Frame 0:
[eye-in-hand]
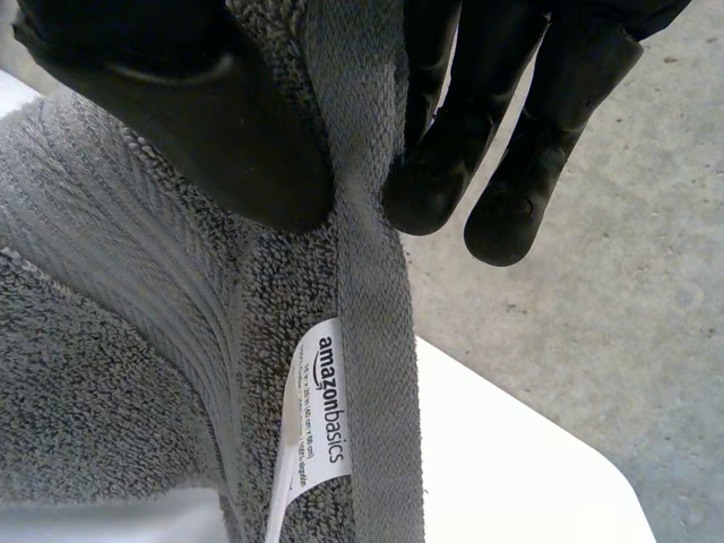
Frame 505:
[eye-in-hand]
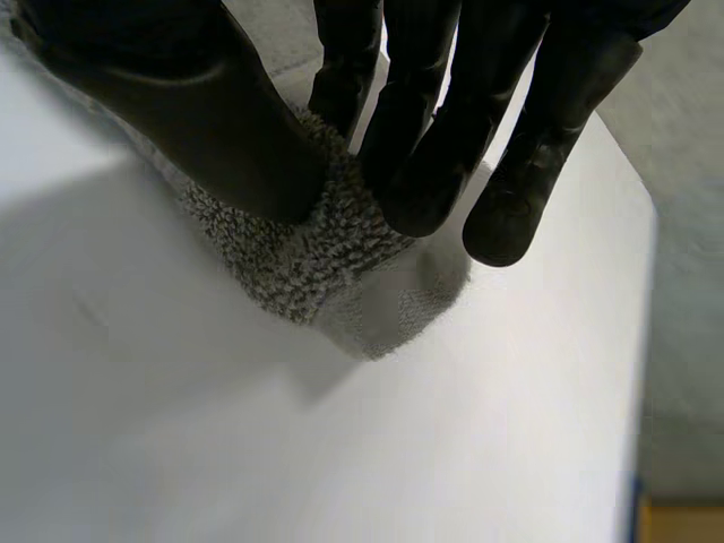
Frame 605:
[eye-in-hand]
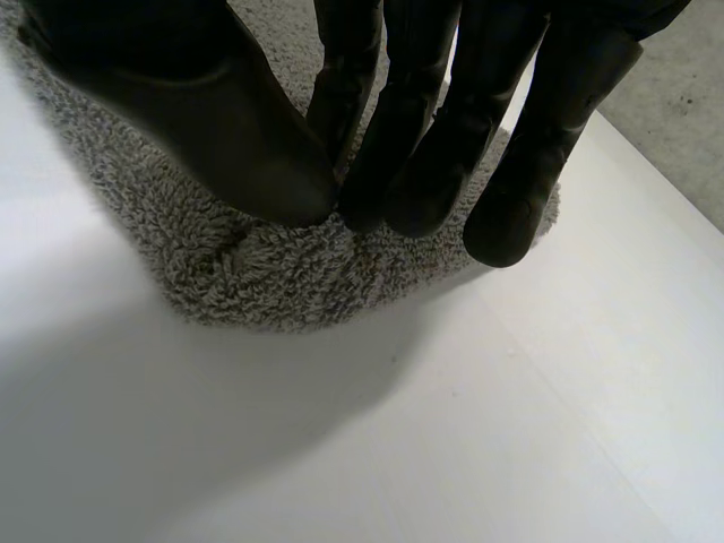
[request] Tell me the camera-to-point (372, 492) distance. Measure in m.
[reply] 0.180 metres
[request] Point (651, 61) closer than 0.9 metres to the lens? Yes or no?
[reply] yes
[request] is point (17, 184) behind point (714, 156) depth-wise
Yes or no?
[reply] no
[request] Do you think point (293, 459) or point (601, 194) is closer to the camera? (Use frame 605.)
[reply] point (293, 459)
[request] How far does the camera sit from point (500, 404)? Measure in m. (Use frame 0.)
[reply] 0.581 metres
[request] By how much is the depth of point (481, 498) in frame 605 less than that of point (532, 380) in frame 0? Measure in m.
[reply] 0.406 metres
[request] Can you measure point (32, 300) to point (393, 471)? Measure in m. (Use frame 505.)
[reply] 0.165 metres
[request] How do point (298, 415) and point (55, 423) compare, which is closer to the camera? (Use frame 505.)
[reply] point (55, 423)
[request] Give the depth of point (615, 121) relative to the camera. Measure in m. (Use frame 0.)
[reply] 0.519 metres
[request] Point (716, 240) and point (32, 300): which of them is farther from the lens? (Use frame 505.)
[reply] point (716, 240)
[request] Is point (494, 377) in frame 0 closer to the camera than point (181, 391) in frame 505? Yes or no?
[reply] no
